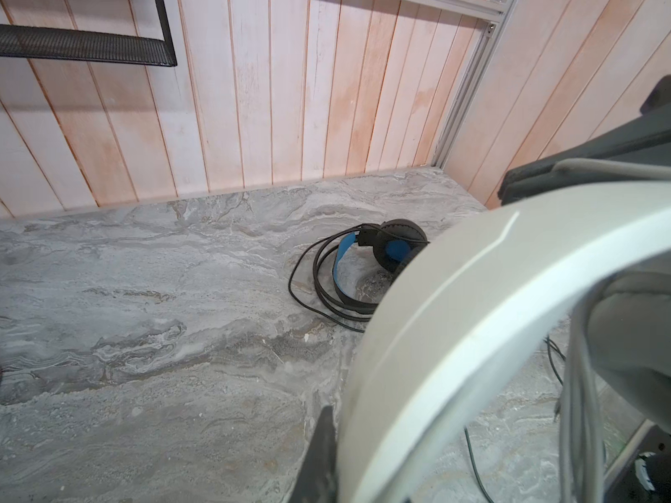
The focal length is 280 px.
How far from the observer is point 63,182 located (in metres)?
0.526

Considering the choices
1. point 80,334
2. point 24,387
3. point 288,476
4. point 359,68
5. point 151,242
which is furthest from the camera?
point 359,68

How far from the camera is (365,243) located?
21.74 inches

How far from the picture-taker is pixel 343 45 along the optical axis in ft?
1.987

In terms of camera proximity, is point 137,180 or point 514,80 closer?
point 137,180

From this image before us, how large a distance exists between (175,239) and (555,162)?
55.3 centimetres

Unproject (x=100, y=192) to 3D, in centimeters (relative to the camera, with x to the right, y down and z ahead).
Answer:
(-44.8, -10.6, 56.2)

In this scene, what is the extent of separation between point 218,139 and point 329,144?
26.6 cm

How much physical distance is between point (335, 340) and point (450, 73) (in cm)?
74.7

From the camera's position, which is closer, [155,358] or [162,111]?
[155,358]

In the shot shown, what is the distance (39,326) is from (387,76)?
2.546 feet

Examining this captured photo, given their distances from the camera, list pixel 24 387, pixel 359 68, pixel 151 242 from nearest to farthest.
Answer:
pixel 24 387 → pixel 151 242 → pixel 359 68

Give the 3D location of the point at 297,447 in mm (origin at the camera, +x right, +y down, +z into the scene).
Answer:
(-45, 218, 332)

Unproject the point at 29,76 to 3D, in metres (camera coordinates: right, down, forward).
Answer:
(-0.442, -0.238, 0.434)

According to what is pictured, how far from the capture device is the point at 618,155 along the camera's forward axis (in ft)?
0.419

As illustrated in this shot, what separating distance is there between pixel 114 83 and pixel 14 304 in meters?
0.342

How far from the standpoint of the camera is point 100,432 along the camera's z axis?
317 mm

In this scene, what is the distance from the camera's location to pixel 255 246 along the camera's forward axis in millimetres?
543

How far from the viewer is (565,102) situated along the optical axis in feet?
2.073

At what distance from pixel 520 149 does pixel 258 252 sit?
0.712m

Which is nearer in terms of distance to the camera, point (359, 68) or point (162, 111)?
point (162, 111)

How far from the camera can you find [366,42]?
0.623 meters

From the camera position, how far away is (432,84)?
0.771 meters
